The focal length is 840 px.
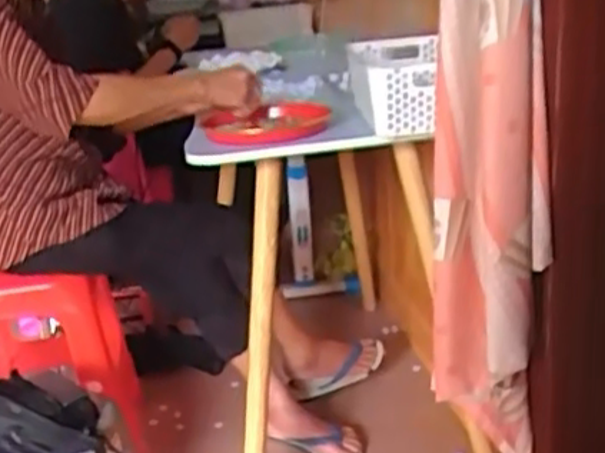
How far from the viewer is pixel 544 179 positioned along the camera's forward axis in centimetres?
125.2

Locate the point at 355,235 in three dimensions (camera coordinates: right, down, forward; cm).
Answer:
(15.6, 2.6, 251.0)

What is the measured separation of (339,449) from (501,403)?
1.528 feet

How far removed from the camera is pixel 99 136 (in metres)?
1.722

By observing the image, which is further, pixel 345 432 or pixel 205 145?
pixel 345 432

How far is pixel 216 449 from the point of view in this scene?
5.992 ft

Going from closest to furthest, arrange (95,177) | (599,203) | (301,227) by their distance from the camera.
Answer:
(599,203) → (95,177) → (301,227)

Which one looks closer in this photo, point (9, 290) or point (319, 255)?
point (9, 290)

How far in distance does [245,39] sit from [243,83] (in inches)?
54.63

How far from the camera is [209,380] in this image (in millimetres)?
2030

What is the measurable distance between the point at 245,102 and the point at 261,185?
0.451 feet

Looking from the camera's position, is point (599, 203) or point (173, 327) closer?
point (599, 203)

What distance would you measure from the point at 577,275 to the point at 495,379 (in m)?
0.224

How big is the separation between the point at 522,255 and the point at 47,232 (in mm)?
798

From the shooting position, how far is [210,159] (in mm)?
1326

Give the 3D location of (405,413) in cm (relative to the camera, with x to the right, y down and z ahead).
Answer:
(22.1, 40.4, 181.9)

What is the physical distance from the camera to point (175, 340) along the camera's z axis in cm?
224.4

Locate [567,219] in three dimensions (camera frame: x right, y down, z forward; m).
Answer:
(0.393, -0.010, 1.281)

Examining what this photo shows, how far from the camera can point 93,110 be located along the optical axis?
133.4 cm

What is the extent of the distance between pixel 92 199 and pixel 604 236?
861mm

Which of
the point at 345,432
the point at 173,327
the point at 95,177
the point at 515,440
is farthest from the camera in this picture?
the point at 173,327

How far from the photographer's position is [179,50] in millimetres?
2262

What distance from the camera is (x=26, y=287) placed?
1491 mm
